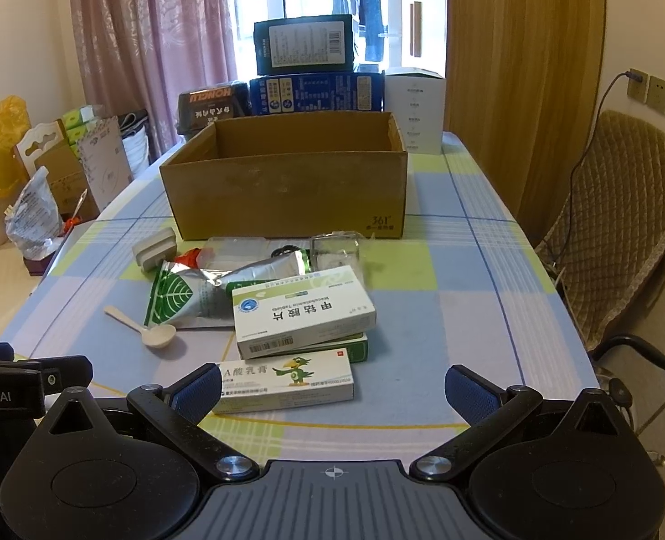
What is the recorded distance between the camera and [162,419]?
0.223 feet

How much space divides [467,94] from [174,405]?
0.95 meters

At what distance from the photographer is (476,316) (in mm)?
354

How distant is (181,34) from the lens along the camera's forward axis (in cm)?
132.1

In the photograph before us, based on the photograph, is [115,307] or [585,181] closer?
[115,307]

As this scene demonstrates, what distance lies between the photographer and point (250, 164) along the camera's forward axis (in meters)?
0.41

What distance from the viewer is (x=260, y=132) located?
58.7cm

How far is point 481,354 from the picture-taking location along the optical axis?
12.33 inches

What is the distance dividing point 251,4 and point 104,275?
5.522 feet

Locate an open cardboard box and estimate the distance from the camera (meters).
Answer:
(288, 197), 0.441 meters

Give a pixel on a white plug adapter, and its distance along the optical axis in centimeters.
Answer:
(154, 246), 40.7 centimeters

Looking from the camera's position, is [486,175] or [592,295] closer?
[592,295]

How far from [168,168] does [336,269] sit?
0.28 metres

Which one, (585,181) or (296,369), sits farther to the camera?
(585,181)

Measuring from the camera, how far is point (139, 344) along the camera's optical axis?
33.8 cm

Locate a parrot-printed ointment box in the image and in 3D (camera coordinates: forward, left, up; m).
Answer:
[288,380], at (0.274, 0.037, -0.092)

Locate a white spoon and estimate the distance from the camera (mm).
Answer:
(146, 333), 343 mm

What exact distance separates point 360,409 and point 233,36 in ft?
5.73

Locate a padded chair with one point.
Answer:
[626,225]

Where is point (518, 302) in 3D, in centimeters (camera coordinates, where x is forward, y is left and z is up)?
(36.6, -22.4, -3.7)

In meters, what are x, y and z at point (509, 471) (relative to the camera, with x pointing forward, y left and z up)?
(0.048, -0.033, -0.037)

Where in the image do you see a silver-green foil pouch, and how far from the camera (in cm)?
(183, 296), 34.8 cm

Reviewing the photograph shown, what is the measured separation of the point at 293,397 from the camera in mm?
270
